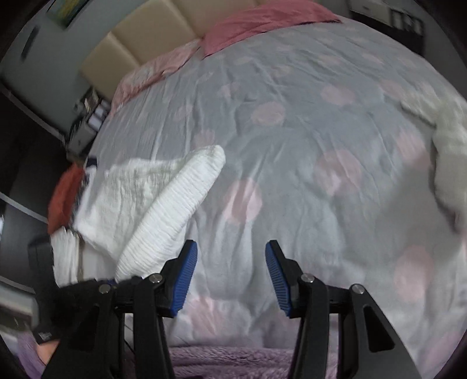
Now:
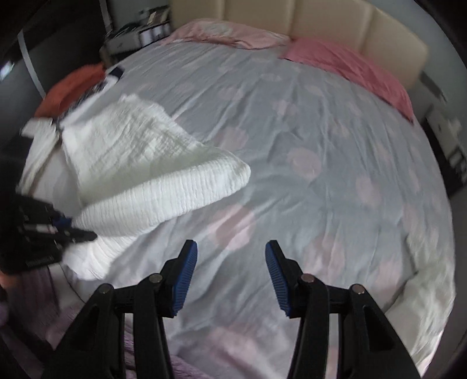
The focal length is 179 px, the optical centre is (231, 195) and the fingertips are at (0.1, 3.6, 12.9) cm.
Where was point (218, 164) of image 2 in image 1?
[193, 160]
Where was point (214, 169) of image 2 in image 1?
[192, 165]
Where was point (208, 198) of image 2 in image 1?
[203, 188]
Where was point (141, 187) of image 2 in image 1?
[148, 214]
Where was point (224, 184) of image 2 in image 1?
[207, 170]
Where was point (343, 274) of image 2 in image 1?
[365, 172]
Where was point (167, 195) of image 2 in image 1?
[170, 206]
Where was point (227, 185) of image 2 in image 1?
[210, 169]
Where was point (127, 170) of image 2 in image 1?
[140, 218]
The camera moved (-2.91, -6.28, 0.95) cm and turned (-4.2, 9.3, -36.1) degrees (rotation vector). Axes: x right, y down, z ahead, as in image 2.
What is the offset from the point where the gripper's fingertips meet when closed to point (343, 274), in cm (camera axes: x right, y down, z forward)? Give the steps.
Same point in image 1: (365, 172)
Lens distortion: too large to triangulate
Estimated depth ≈ 21.8 cm
Right of the camera ≈ 17.4 cm
Down from the camera ≈ 12.4 cm
Offset = (right, down, depth) - fingertips = (17.4, 12.4, 21.8) - (0.1, 3.6, 12.9) = (17.3, 8.8, 8.9) cm
Between the fingers? no
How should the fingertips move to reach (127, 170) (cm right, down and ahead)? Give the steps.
Same point in image 1: (140, 218)
Lens distortion: noticeable, but triangulation still works here
With the camera's turn undone = (140, 218) rotated by (4.2, -9.3, 36.1) degrees = (110, 133)
Shift in y = 133 - 170 = -37 px
Pixels from centre = 133 - 195 = -62 px
Depth = (focal length * move down - pixels from centre * move ahead) / shift = (179 * (-6.28) - (-62) * 0.95) / (-37) = (-1124.12 - (-58.9)) / (-37) = -1065.22 / (-37) = 28.8 cm
Right of the camera ≈ -19.1 cm
Down from the camera ≈ -4.5 cm
Offset = (right, down, depth) - fingertips = (-19.1, -4.5, 28.8) - (0.1, 3.6, 12.9) = (-19.2, -8.1, 15.9) cm
Between the fingers? no
